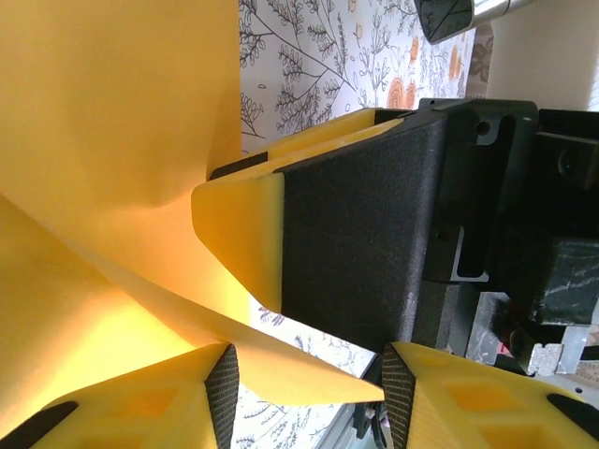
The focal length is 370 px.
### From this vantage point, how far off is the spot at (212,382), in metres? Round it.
0.07 metres

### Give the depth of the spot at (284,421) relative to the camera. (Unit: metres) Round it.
0.22 metres

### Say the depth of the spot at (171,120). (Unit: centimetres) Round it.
11 centimetres

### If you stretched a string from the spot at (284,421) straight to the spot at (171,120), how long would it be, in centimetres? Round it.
19 centimetres

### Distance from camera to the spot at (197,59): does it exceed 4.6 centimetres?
yes

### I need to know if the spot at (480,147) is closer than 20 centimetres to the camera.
yes

